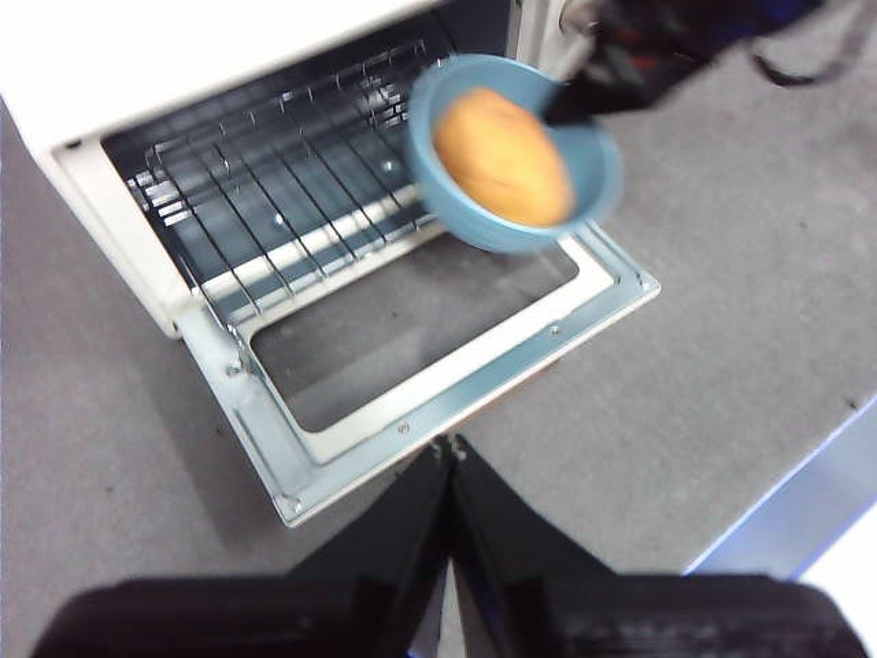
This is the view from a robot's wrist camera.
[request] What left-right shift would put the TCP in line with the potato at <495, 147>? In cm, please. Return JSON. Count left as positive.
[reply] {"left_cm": -2.6}
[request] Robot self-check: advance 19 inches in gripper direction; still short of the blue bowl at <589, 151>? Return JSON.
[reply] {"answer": false}
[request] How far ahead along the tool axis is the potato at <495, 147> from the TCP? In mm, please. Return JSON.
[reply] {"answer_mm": 275}
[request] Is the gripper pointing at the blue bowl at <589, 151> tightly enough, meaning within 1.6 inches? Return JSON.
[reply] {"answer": false}
